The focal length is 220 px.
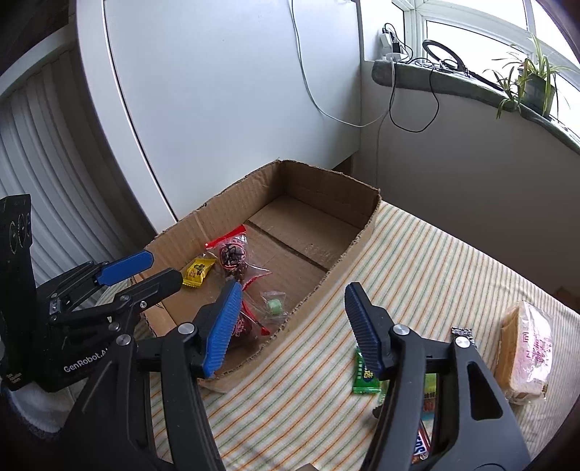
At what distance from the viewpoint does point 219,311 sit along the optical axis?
0.087 m

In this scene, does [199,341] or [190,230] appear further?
[190,230]

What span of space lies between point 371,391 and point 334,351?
53 mm

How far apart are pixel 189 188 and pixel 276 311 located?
0.808ft

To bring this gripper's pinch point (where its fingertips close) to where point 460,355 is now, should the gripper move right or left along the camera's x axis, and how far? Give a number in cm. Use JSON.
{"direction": "right", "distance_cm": 5.9}

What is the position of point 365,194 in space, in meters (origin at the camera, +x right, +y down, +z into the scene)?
(0.087, -0.042, 0.251)

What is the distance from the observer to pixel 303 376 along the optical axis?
0.166 meters

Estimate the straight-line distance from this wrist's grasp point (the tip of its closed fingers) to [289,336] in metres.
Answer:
0.094

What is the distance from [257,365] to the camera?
0.169 m

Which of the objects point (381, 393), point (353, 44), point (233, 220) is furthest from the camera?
point (353, 44)

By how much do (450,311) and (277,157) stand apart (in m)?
0.413

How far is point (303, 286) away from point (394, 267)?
108mm

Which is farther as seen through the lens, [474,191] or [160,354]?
[474,191]

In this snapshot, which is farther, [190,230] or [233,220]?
[233,220]

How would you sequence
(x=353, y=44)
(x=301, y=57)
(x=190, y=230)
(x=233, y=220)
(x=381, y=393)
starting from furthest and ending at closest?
(x=353, y=44) → (x=301, y=57) → (x=233, y=220) → (x=190, y=230) → (x=381, y=393)

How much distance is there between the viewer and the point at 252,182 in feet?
0.992

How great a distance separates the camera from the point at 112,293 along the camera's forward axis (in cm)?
24.3

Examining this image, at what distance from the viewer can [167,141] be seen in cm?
26.8

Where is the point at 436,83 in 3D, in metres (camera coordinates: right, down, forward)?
(0.378, -0.381, 0.398)

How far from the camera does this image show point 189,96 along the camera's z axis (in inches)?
10.13

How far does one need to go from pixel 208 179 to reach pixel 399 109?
0.541 meters

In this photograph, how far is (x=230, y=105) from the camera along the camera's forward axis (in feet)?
1.039

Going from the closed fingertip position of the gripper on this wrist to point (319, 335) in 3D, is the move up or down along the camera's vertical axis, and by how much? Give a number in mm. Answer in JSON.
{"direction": "down", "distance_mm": 64}

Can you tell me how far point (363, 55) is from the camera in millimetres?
485

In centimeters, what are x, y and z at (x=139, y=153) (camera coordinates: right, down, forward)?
(-20.5, -10.2, 23.7)

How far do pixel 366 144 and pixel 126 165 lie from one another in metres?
0.670

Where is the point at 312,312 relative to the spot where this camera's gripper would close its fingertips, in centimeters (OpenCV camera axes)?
(2.0, 4.7, 8.4)
